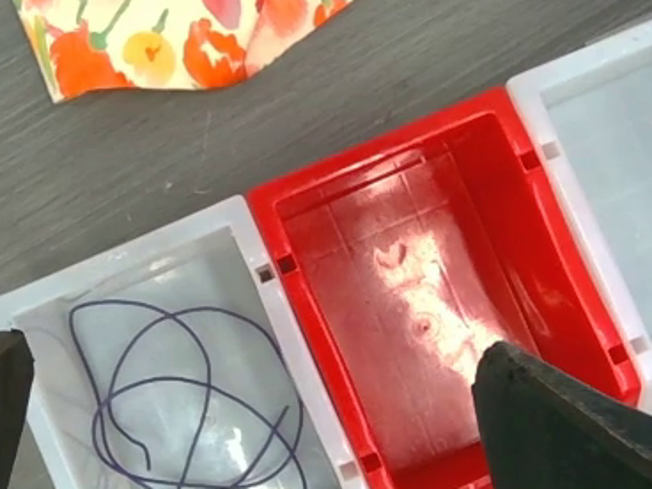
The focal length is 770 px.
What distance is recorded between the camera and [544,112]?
1.094 feet

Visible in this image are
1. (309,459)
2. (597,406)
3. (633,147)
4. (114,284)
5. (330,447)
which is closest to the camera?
(597,406)

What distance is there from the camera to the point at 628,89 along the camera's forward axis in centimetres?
41.8

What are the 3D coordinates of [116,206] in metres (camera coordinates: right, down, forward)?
(-0.111, -0.020, 0.395)

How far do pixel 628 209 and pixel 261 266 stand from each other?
0.682ft

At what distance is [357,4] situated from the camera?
41.2cm

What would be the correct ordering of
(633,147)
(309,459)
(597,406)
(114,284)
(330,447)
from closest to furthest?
(597,406)
(330,447)
(114,284)
(309,459)
(633,147)

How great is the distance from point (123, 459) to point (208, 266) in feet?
0.356

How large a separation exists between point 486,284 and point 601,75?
4.55 inches

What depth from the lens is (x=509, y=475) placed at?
13.1 centimetres

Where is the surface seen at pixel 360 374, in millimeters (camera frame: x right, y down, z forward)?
(17, 67, 395)

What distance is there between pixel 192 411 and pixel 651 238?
25.5 centimetres

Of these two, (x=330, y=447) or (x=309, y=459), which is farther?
(x=309, y=459)

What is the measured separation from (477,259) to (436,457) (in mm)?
104

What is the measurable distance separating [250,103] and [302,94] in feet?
0.090

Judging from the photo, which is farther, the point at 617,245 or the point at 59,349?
the point at 617,245

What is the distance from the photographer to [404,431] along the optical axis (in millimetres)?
394

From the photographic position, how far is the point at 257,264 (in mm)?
321

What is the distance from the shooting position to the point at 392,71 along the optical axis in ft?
1.350

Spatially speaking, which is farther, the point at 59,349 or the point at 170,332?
the point at 170,332

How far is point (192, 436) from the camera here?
1.273ft

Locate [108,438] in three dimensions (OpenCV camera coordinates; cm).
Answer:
(-11.2, 10.0, 38.3)

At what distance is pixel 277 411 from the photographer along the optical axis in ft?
1.287
